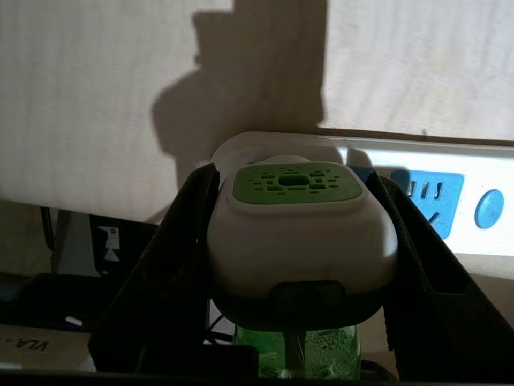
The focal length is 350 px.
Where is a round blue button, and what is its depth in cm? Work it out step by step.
Location: (489, 207)
Edges: (480, 227), (498, 190)
Apparent size = √((498 − 480)² + (227 − 190)²) = 41 px
Physical size ≈ 2.1 cm
Distance = focal length × physical size / apparent size = 350 × 2.1 / 41 = 17.9 cm
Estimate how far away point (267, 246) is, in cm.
8.0
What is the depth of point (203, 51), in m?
0.182
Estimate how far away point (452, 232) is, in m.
0.182
